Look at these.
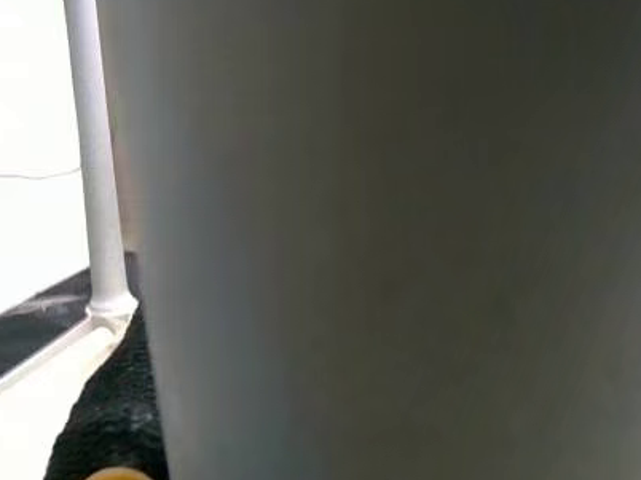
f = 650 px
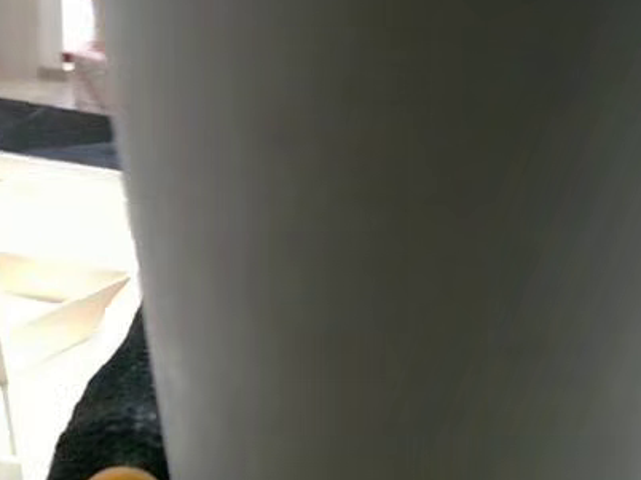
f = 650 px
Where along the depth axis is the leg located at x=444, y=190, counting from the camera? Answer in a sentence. The photo places the leg located at x=444, y=190 at a depth of 4.5 cm.
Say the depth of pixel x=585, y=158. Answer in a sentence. The camera sees pixel x=585, y=158 at a depth of 4.5 cm.
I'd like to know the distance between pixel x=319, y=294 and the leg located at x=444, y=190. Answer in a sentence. A string stretched from pixel x=319, y=294 to the leg located at x=444, y=190 would measure 1.3 cm.
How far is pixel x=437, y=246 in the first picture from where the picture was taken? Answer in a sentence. Pixel x=437, y=246 in the first picture sits 4.7 cm from the camera.
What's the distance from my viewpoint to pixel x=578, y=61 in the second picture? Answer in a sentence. The camera's distance to pixel x=578, y=61 in the second picture comes out to 4.2 cm.
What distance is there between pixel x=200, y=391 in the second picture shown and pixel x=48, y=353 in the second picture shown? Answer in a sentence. Between pixel x=200, y=391 in the second picture shown and pixel x=48, y=353 in the second picture shown, the distance is 33.8 cm.
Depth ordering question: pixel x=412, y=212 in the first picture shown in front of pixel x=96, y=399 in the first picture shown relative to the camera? Yep.
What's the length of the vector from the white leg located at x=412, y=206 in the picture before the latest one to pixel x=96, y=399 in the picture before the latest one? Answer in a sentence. The white leg located at x=412, y=206 in the picture before the latest one and pixel x=96, y=399 in the picture before the latest one sit about 4.7 cm from each other.
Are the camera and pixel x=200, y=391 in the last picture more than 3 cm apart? Yep.
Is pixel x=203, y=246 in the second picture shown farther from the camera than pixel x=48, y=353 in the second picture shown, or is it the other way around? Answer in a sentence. Measured from the camera, the farther of pixel x=203, y=246 in the second picture shown and pixel x=48, y=353 in the second picture shown is pixel x=48, y=353 in the second picture shown.
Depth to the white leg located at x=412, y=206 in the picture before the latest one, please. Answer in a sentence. The camera sees the white leg located at x=412, y=206 in the picture before the latest one at a depth of 4.6 cm.
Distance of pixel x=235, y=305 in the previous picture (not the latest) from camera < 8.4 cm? Yep.
